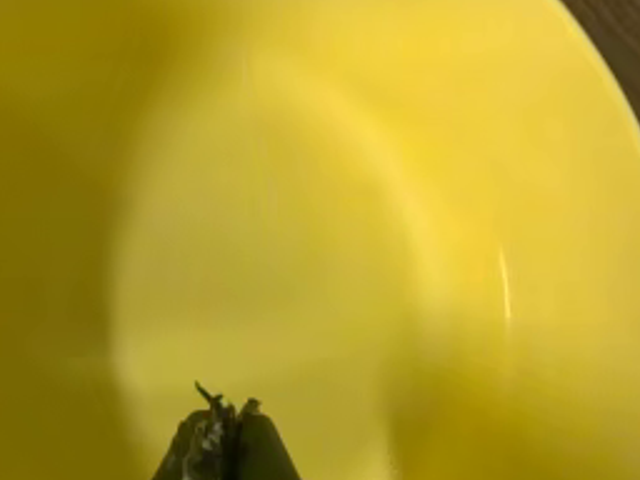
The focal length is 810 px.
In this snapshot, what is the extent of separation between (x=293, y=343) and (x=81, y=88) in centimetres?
6.2

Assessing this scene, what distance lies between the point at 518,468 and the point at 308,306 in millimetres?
46

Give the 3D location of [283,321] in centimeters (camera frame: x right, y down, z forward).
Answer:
(-0.7, 1.5, 15.7)

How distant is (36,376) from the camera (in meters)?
0.144

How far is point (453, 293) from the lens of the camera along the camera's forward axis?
15.5 cm

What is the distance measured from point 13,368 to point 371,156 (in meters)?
0.076

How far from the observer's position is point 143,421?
15.0cm

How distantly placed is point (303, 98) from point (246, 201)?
0.022m

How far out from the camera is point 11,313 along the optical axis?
0.142 metres

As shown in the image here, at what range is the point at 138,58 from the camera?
0.459 feet

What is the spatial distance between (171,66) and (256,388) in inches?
2.44

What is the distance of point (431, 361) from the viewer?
0.158 metres

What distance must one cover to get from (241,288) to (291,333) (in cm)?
1.3

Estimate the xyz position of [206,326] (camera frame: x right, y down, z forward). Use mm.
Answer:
(-22, 16, 154)

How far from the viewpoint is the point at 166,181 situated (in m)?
0.150

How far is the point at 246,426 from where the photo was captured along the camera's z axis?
0.090 meters

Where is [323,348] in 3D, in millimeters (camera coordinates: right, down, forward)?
(0, 21, 159)

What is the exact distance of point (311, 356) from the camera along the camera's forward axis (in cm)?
15.8
